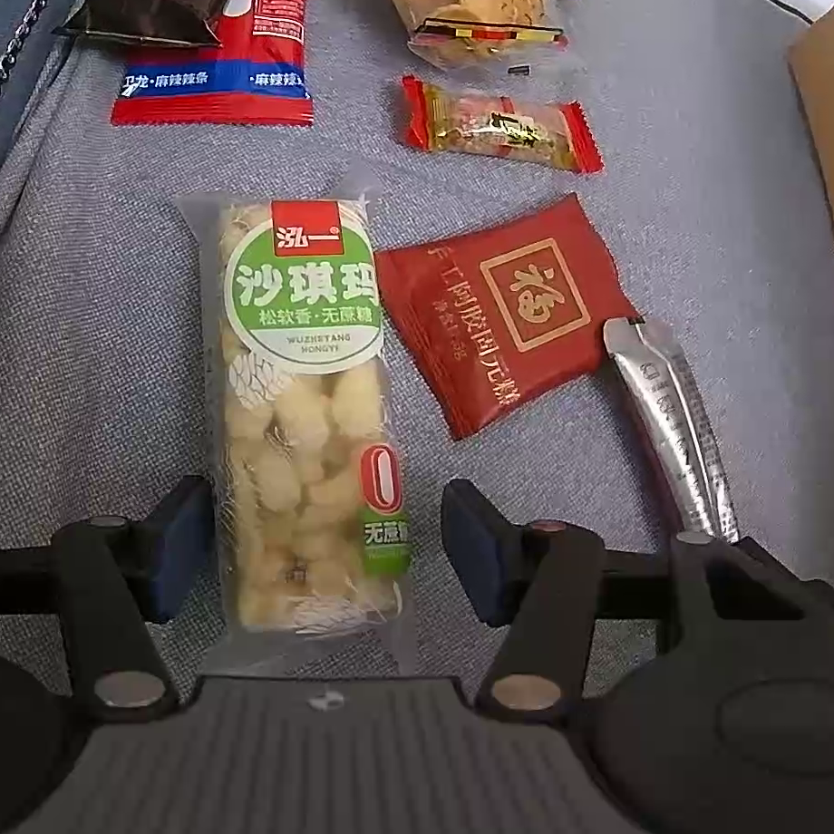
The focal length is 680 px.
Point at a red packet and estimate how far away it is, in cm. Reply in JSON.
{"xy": [498, 312], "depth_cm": 18.7}
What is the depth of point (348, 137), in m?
0.210
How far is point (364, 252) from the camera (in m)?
0.168
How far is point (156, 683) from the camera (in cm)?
6.0
